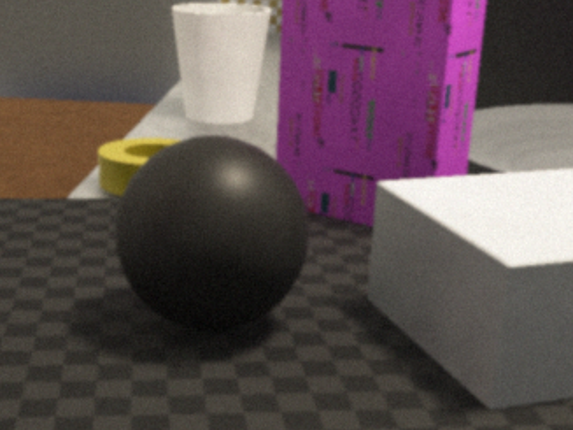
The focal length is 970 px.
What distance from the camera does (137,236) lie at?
33.5cm

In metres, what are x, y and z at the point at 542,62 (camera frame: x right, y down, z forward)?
(0.194, -0.115, 0.756)

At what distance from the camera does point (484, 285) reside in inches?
12.43

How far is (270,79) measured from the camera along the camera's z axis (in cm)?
88.8

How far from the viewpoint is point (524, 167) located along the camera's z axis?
0.601m

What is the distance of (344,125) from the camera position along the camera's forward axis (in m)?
0.487

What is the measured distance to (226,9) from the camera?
0.742 metres

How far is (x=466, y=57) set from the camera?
0.466 meters

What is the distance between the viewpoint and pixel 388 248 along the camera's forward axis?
380 mm

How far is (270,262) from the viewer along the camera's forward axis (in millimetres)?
335
